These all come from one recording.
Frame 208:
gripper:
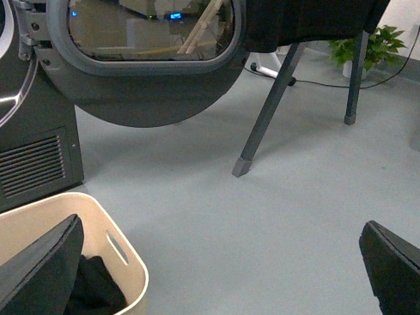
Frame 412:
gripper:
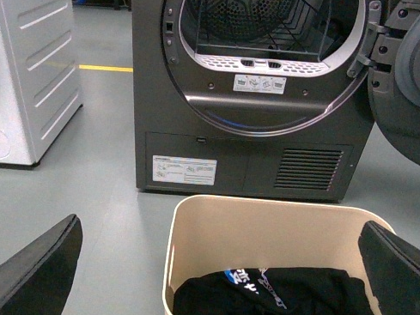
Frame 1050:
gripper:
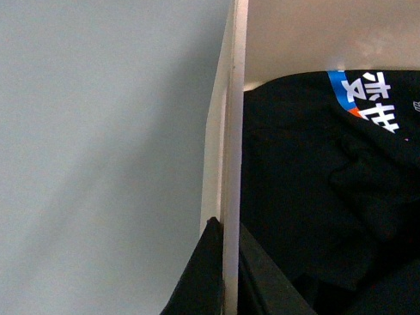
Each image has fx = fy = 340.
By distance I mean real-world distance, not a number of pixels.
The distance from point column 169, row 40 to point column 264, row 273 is 11.8 in.
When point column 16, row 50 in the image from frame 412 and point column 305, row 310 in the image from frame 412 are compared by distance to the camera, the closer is point column 305, row 310 in the image from frame 412.
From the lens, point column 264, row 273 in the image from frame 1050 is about 2.9 in away.
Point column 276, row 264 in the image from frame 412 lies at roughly 26.9 in from the camera.
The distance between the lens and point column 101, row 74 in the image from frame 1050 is 12.7 in.
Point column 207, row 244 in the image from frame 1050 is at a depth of 3.2 in.
